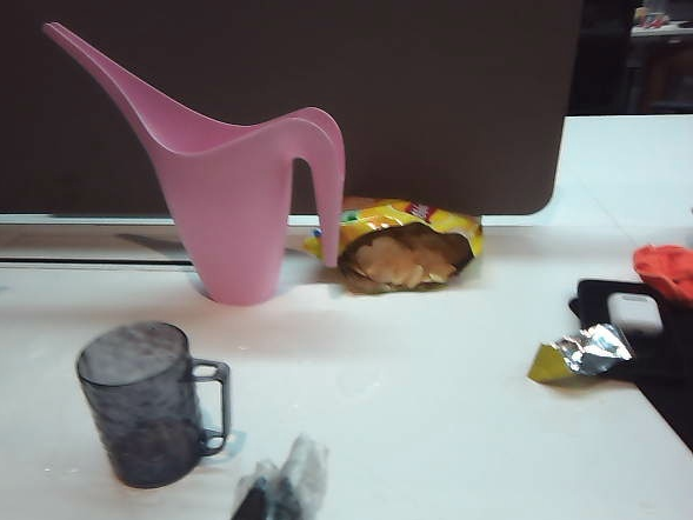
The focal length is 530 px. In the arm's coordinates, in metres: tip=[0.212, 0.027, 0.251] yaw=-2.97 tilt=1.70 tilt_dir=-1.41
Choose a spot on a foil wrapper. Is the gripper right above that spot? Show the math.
Foil wrapper: at (580, 354)
Where the gripper would land: below the image
Gap right in the image ~ 0.221 m
Gap up in the image ~ 0.337 m
Image right, in the arm's axes = (cos(yaw), sin(yaw)) = (cos(-2.97), sin(-2.97)) = (-0.985, -0.171)
Image up, in the arm's axes = (-sin(yaw), cos(yaw)) = (0.171, -0.985)
Move = gap right * image right + gap up * image up = 0.221 * (-0.985, -0.171) + 0.337 * (0.171, -0.985) = (-0.160, -0.370) m
Goal = tip + move = (0.212, 0.027) + (-0.160, -0.370) = (0.052, -0.343) m
Distance to move = sqrt((-0.160)**2 + (-0.370)**2) = 0.403 m
Lined up (within 0.02 m)? 0.403 >= 0.02, so no
